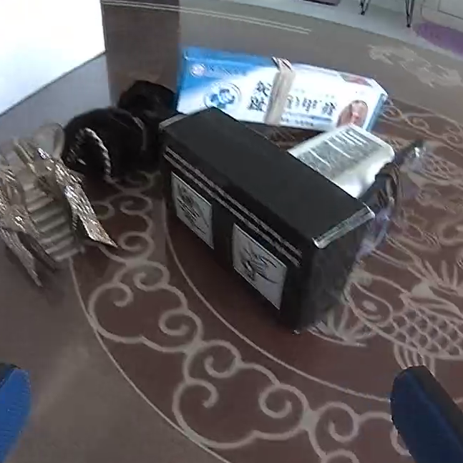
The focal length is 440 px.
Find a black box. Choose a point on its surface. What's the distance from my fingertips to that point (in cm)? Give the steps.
Where the fingertips would meet: at (211, 363), depth ≈ 12.9 cm
Black box: at (273, 220), depth ≈ 16.6 cm
Ahead = object depth - fingertip depth = 16.6 - 12.9 = 3.7 cm
Right of the fingertips ≈ 2.4 cm
Down from the fingertips ≈ -4.4 cm
Distance = √(ahead² + right² + down²) = √(3.7² + 2.4² + (-4.4)²) = 6.2 cm
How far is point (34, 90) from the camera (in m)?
0.346
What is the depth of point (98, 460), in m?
0.152
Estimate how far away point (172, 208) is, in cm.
22.9
